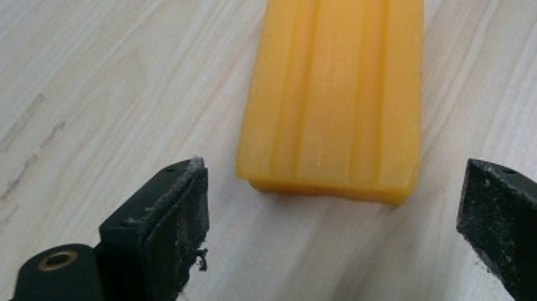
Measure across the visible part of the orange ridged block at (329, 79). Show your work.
Real size ~ 6.9 cm
Opposite edges: (255, 72), (421, 88)
Apparent size = sqrt((421 - 255)**2 + (88 - 72)**2) = 167 px
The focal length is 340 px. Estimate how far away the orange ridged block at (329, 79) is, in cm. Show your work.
Depth = focal length * real size / apparent size = 340 * 6.9 / 167 = 14.0 cm
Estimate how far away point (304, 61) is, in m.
0.143
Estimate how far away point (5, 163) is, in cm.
18.9
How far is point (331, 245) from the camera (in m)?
0.149
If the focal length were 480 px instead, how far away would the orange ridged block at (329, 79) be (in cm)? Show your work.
Depth = focal length * real size / apparent size = 480 * 6.9 / 167 = 19.8 cm
